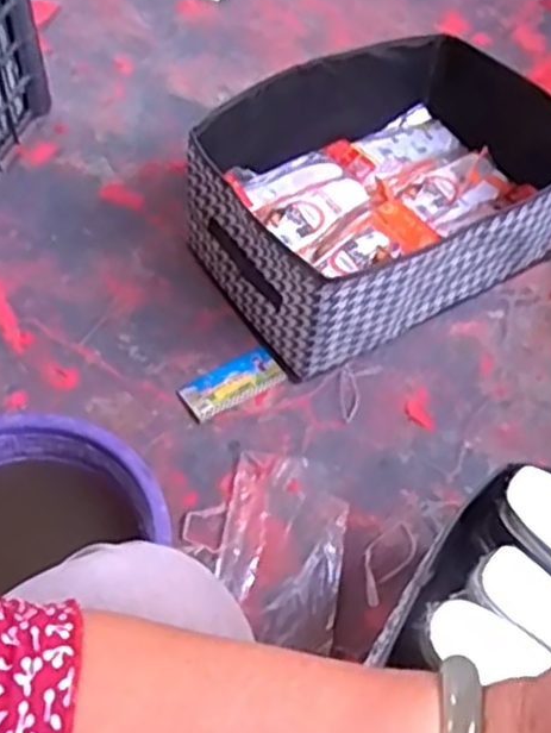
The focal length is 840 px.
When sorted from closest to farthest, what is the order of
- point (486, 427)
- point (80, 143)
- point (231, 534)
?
point (231, 534) < point (486, 427) < point (80, 143)

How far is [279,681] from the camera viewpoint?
29.6 cm

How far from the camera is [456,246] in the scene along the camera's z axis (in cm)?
92.9

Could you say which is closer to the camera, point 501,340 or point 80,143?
point 501,340

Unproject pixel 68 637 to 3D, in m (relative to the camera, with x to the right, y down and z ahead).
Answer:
(-0.077, 0.100, 0.308)

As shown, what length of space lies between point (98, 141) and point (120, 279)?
278mm

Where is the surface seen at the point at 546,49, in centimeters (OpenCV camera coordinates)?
(45.8, -53.6, 143.7)

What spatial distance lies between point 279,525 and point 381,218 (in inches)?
16.13

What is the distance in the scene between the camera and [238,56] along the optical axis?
1.375 metres

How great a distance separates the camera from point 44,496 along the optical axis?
86.6 centimetres

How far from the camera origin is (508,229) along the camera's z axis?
972mm

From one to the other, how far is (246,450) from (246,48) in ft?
2.492

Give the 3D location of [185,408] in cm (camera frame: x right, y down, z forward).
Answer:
(-10.7, 5.0, 98.9)

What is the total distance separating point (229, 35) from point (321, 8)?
0.556ft

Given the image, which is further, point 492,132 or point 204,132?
point 492,132

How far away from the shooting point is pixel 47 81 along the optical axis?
1262 mm

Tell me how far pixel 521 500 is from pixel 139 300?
574mm

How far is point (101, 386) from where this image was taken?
100.4 centimetres

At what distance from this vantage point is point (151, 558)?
396 millimetres

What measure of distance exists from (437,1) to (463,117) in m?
0.438

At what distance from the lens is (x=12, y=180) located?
1.205m

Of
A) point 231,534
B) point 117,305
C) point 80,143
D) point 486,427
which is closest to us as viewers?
point 231,534

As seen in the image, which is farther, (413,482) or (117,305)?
(117,305)
